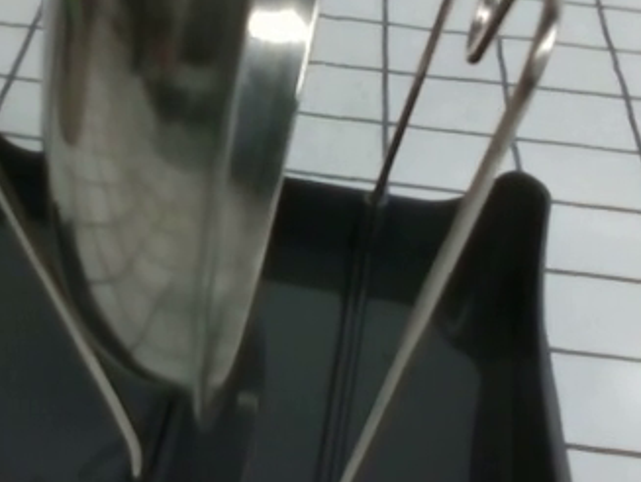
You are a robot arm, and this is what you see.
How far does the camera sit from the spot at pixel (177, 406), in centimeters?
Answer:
33.3 cm
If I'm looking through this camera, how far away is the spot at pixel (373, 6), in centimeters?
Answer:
53.7 cm
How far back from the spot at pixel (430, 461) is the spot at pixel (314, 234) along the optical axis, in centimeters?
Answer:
6.6 cm
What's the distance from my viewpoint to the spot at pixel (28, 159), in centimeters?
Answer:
39.5 cm
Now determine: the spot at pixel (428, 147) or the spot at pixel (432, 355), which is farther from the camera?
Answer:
the spot at pixel (428, 147)
